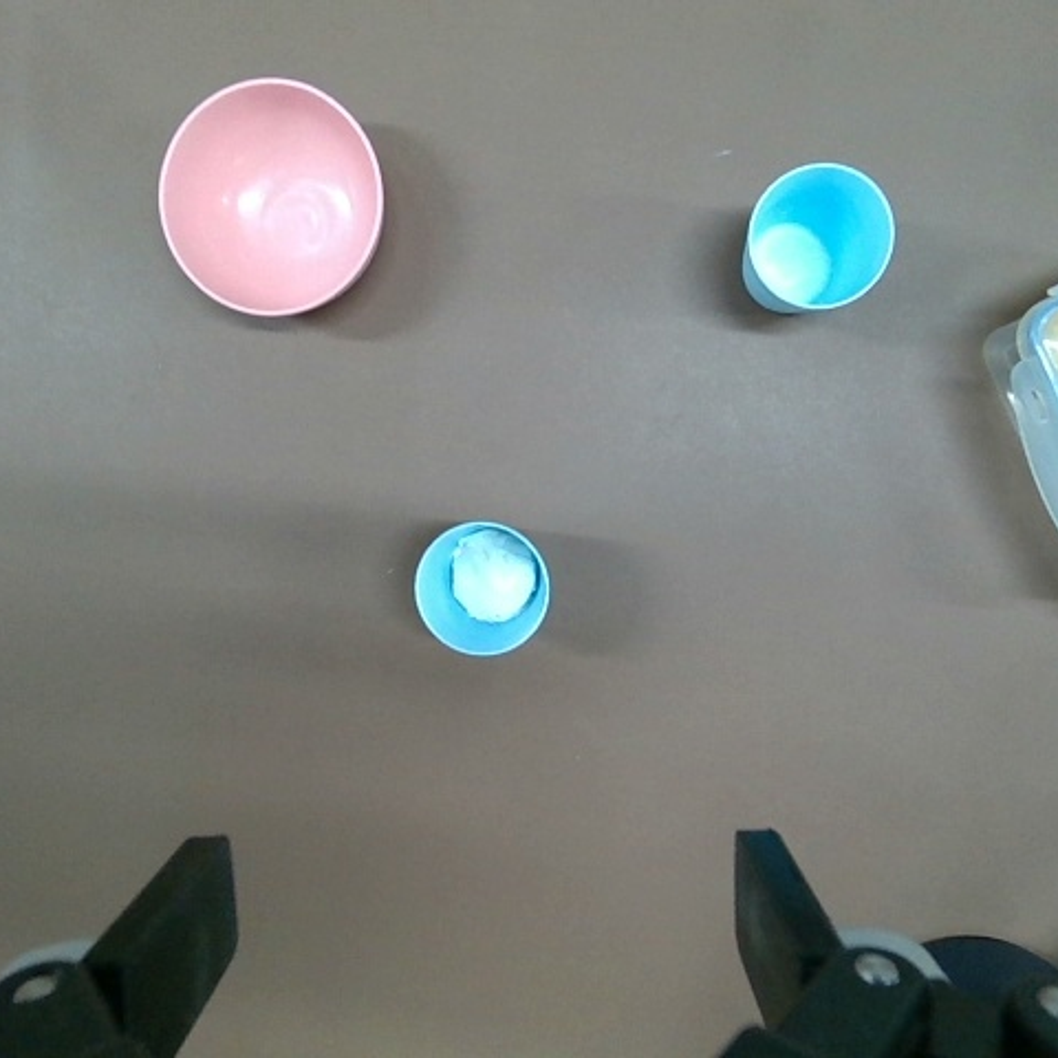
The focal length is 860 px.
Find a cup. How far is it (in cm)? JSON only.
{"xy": [818, 243], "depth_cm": 52.6}
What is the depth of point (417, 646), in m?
0.579
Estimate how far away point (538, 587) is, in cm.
55.4
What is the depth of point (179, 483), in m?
0.576
